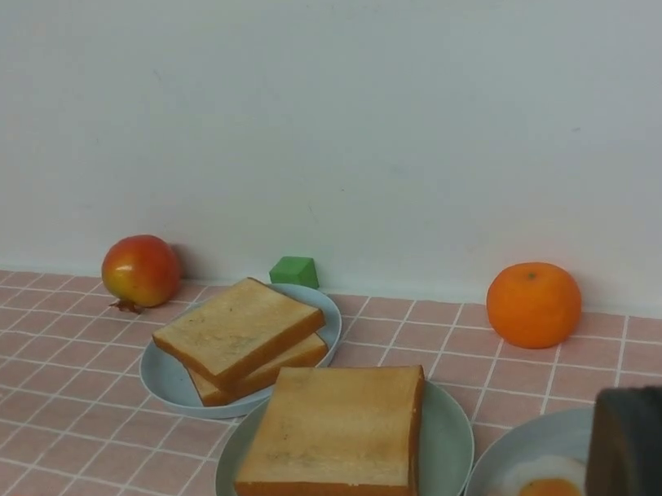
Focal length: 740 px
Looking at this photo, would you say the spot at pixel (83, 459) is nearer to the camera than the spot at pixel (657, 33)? No
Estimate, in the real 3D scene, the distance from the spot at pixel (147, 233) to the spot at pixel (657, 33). Looks like 55.5 centimetres.
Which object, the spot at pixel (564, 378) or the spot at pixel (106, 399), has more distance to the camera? It's the spot at pixel (106, 399).
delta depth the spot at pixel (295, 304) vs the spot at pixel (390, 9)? About 9.0 centimetres.
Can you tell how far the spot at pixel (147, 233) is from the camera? It's roughly 83.8 centimetres from the lens.
